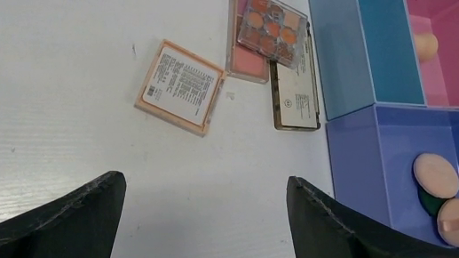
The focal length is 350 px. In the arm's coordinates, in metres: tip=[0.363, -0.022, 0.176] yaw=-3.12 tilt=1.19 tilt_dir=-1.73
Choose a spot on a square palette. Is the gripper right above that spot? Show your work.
Square palette: at (181, 87)
Where the gripper would land: (135, 210)
Offset right in the picture ≈ 0.032 m
Offset up in the picture ≈ 0.111 m
Picture right, in the arm's axes = (cos(yaw), sin(yaw)) = (cos(-3.12), sin(-3.12)) = (-1.000, -0.022)
Picture up, in the arm's axes = (-sin(yaw), cos(yaw)) = (0.022, -1.000)
Move = offset right · picture right + offset up · picture up = 0.032 · (-1.000, -0.022) + 0.111 · (0.022, -1.000) = (-0.030, -0.112) m
New position = tip + move = (0.363, -0.022) + (-0.030, -0.112) = (0.333, -0.134) m
Length of the move = √((-0.030)² + (-0.112)²) = 0.116 m
Lined up (within 0.02 m)? 0.116 ≥ 0.02, so no
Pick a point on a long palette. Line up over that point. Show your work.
Long palette: at (295, 95)
Where the gripper would land: (135, 210)
Offset right in the picture ≈ 0.158 m
Offset up in the picture ≈ 0.125 m
Picture right, in the arm's axes = (cos(yaw), sin(yaw)) = (cos(-3.12), sin(-3.12)) = (-1.000, -0.022)
Picture up, in the arm's axes = (-sin(yaw), cos(yaw)) = (0.022, -1.000)
Move = offset right · picture right + offset up · picture up = 0.158 · (-1.000, -0.022) + 0.125 · (0.022, -1.000) = (-0.155, -0.128) m
New position = tip + move = (0.363, -0.022) + (-0.155, -0.128) = (0.208, -0.150) m
Length of the move = √((-0.155)² + (-0.128)²) = 0.201 m
Lined up before the move (within 0.02 m)? 0.201 ≥ 0.02, so no
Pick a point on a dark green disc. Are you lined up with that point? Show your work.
Dark green disc: at (427, 200)
Where the gripper would land: (135, 210)
Offset right in the picture ≈ 0.349 m
Offset up in the picture ≈ 0.022 m
Picture right, in the arm's axes = (cos(yaw), sin(yaw)) = (cos(-3.12), sin(-3.12)) = (-1.000, -0.022)
Picture up, in the arm's axes = (-sin(yaw), cos(yaw)) = (0.022, -1.000)
Move = offset right · picture right + offset up · picture up = 0.349 · (-1.000, -0.022) + 0.022 · (0.022, -1.000) = (-0.349, -0.030) m
New position = tip + move = (0.363, -0.022) + (-0.349, -0.030) = (0.014, -0.052) m
Length of the move = √((-0.349)² + (-0.030)²) = 0.350 m
Lined up (within 0.02 m)? 0.350 ≥ 0.02, so no
